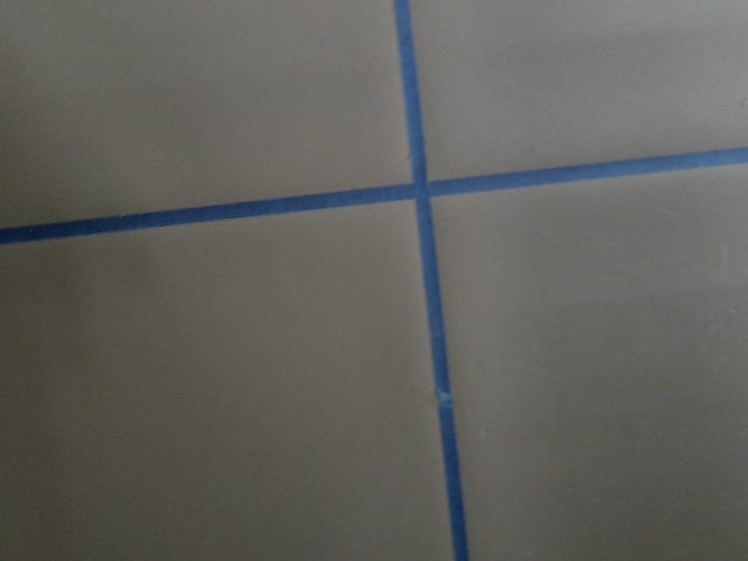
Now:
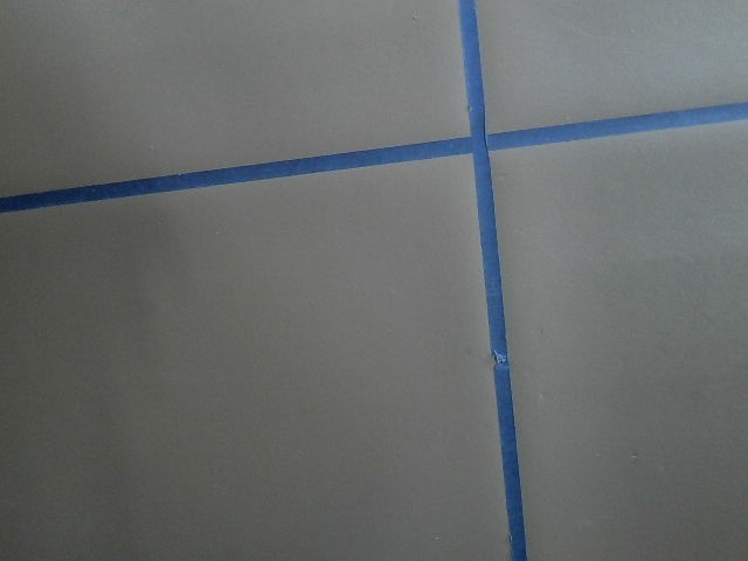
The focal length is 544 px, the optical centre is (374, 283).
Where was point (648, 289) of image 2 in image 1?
[581, 329]
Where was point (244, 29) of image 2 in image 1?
[189, 74]
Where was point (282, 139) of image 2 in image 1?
[227, 183]
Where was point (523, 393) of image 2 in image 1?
[465, 430]
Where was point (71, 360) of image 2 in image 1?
[6, 406]
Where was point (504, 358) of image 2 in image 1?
[447, 396]
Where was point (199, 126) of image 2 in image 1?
[142, 169]
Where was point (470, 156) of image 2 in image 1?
[412, 201]
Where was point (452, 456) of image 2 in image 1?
[398, 494]
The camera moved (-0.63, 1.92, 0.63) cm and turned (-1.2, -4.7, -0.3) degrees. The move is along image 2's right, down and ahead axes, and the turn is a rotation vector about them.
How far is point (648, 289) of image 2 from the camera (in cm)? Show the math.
In image 1: (581, 329)
Lens distortion: small
Corrected for the turn = (581, 329) rotated by (1.2, 4.7, 0.3) degrees = (633, 320)
Parallax in y = 320 − 289 = 31 px
Pixels from centre = 320 − 283 = 37 px
Depth = (focal length × move down − pixels from centre × move ahead) ÷ parallax = (544 × 1.92 − 37 × 0.63) ÷ 31 = (1044.48 − 23.31) ÷ 31 = 1021.17 ÷ 31 = 32.9 cm
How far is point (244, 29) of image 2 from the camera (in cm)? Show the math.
In image 1: (189, 74)
Lens distortion: small
Corrected for the turn = (189, 74) rotated by (1.2, 4.7, 0.3) degrees = (237, 65)
Parallax in y = 65 − 29 = 36 px
Pixels from centre = 65 − 283 = -218 px
Depth = (focal length × move down − pixels from centre × move ahead) ÷ parallax = (544 × 1.92 − (-218) × 0.63) ÷ 36 = (1044.48 − (-137.34)) ÷ 36 = 1181.82 ÷ 36 = 32.8 cm
